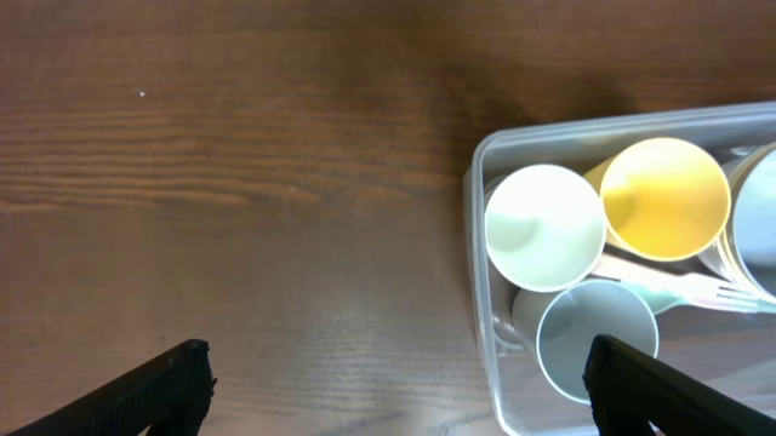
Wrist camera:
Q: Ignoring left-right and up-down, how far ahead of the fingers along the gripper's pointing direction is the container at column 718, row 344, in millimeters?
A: 181 millimeters.
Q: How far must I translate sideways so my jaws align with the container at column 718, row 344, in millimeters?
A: 279 millimeters right.
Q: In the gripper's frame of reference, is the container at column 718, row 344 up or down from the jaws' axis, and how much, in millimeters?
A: 170 millimeters down.
